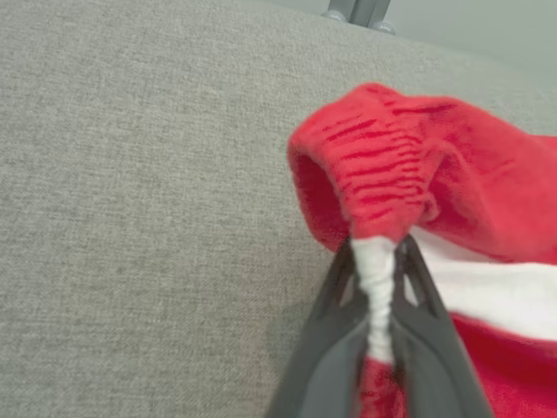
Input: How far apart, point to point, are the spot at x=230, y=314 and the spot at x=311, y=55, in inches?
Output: Straight line: 6.7 in.
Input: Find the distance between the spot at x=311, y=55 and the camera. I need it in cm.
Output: The depth is 27.1 cm.
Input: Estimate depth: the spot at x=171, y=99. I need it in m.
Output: 0.217 m or so.
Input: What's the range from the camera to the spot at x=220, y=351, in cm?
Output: Depth: 14.8 cm.
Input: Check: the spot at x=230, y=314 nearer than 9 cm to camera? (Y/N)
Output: N
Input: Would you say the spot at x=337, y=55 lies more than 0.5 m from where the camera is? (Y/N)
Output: N
